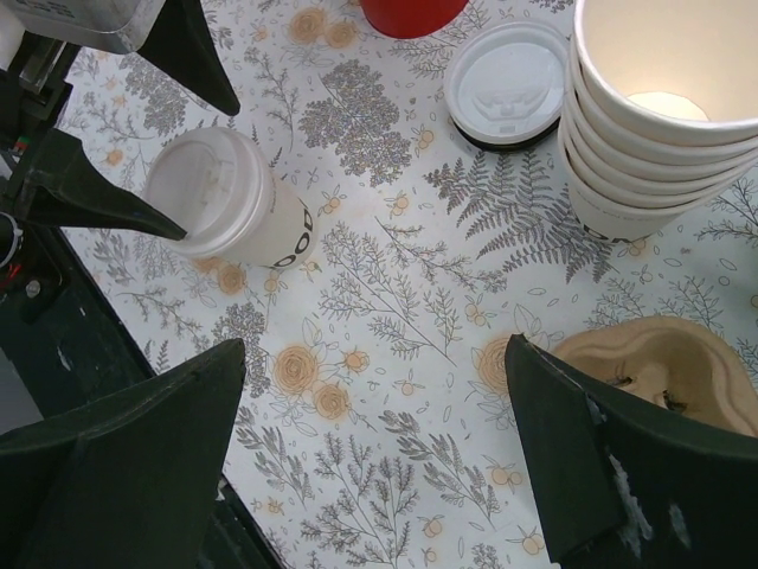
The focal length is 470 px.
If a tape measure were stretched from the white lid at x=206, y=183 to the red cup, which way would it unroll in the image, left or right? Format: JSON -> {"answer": "right"}
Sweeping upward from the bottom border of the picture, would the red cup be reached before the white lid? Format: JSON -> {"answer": "no"}
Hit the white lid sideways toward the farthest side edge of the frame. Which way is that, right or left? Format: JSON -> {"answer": "right"}
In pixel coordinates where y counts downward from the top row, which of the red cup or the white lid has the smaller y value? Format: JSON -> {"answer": "the red cup"}
